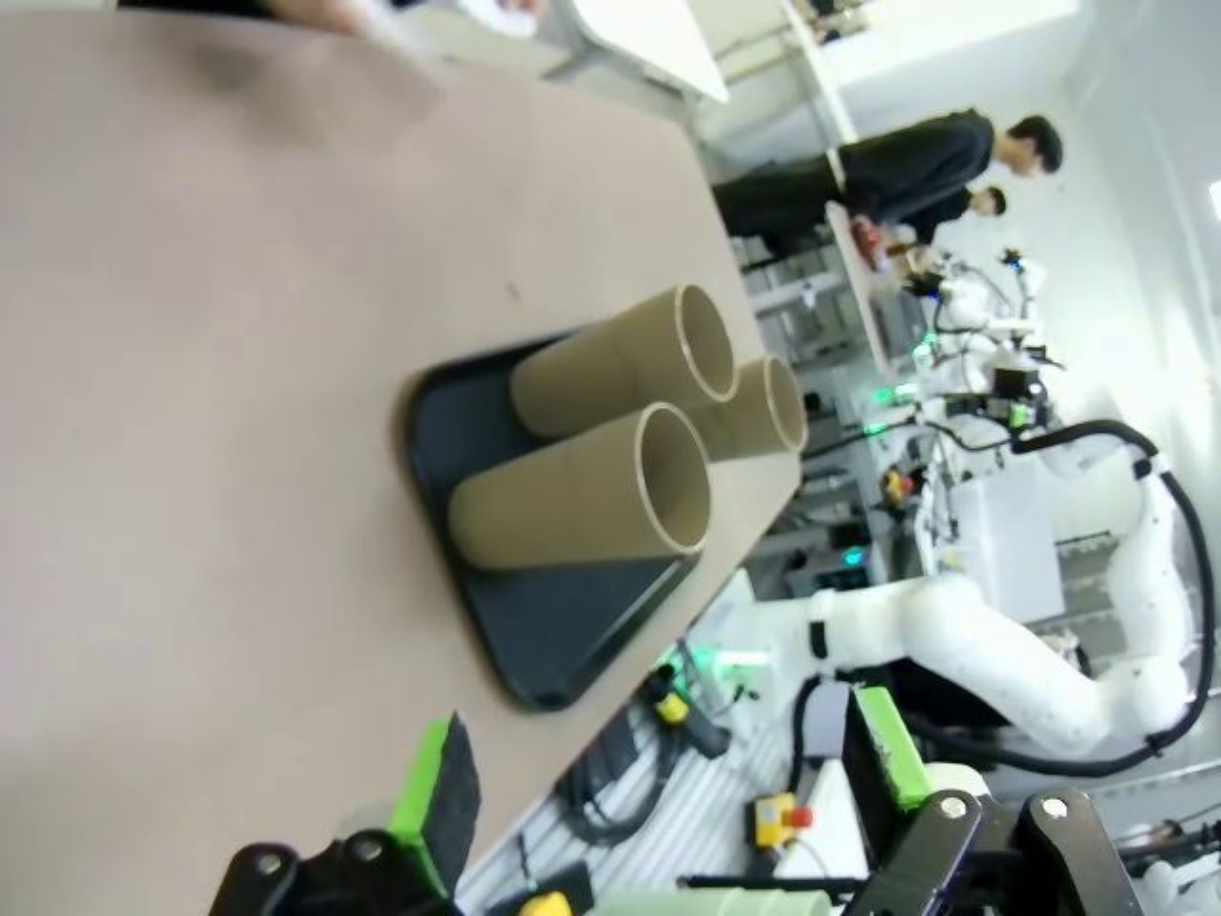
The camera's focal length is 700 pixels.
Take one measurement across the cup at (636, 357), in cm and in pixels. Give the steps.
True size ≈ 17.0 cm
Endpoints: (511, 386), (729, 337)
Apparent size = √((729 − 511)² + (386 − 337)²) = 223 px
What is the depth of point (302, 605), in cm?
35.4
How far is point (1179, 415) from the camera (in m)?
3.45
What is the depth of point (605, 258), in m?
0.71
